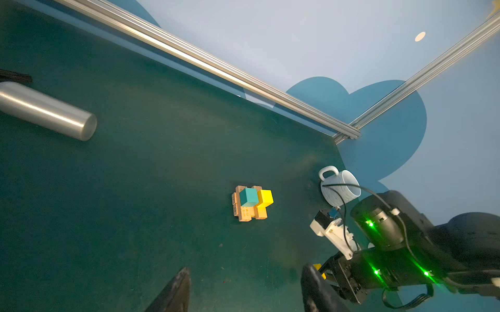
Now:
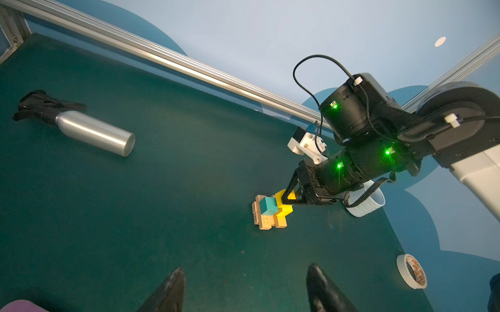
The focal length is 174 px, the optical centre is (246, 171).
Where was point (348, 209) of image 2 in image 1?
[326, 199]
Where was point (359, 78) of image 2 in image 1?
moved
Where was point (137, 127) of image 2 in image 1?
[100, 108]
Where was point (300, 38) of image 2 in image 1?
[286, 20]
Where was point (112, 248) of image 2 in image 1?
[68, 246]
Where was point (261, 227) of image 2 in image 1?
[240, 219]
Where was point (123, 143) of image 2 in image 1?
[81, 124]
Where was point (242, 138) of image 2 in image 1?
[223, 126]
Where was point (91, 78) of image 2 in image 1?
[38, 44]
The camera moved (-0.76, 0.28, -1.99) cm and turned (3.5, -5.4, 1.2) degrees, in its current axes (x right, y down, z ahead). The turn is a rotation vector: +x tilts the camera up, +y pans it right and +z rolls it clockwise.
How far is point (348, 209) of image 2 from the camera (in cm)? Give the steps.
Same point in image 1: (326, 199)
Lens distortion: small
Corrected for the turn = (326, 199) rotated by (-3.5, 5.4, -1.2) degrees = (349, 210)
Disparity in x = 349 - 348 = 1 px, too small to triangulate
Estimated depth ~ 57.0 cm
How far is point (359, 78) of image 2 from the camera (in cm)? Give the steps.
Same point in image 1: it moved, so can't triangulate
Estimated depth ~ 20.3 cm
